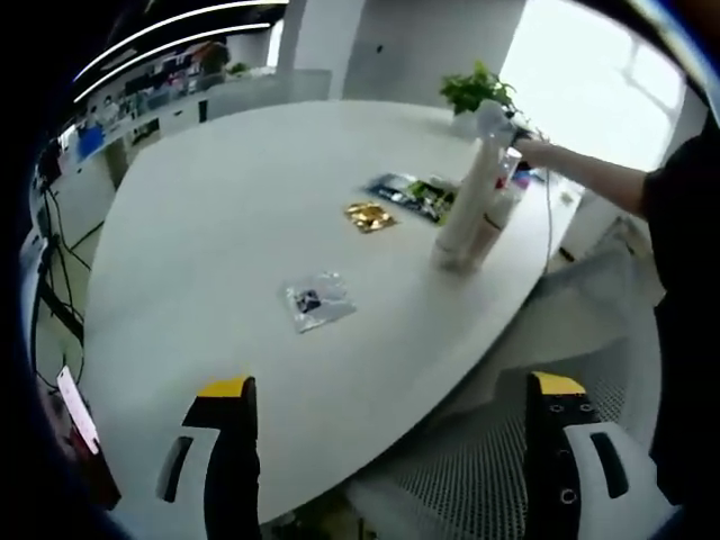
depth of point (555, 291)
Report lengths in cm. 30.5cm.
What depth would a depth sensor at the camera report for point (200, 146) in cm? 44.6cm.
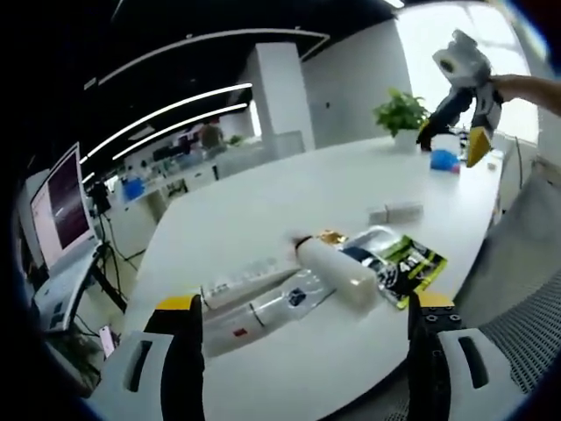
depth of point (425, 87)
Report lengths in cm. 142.0cm.
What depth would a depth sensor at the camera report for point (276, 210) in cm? 48.8cm.
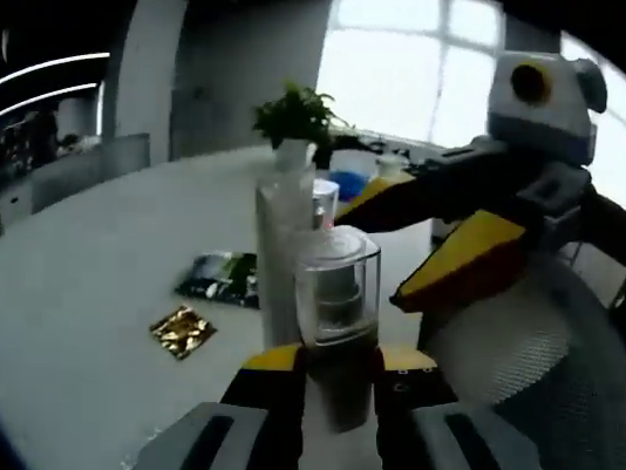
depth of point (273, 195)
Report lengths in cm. 12.8cm.
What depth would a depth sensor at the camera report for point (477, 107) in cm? 166.1cm.
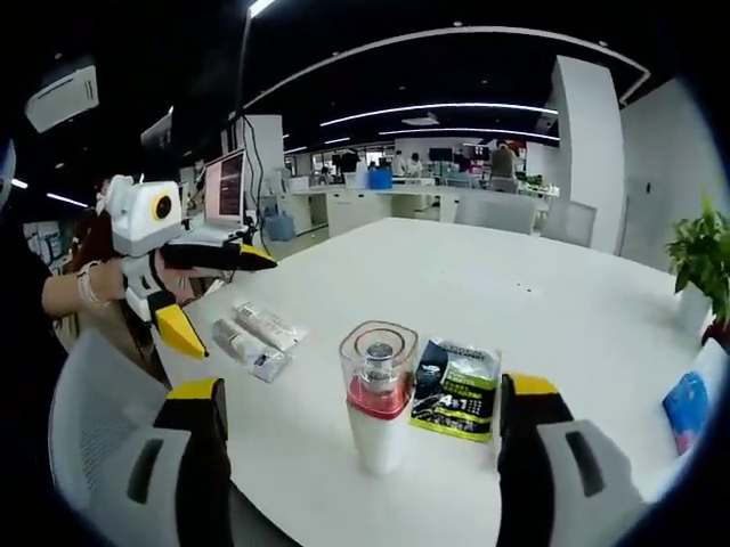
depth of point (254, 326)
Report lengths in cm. 39.5cm.
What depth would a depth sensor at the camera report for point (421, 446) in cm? 19.9cm.
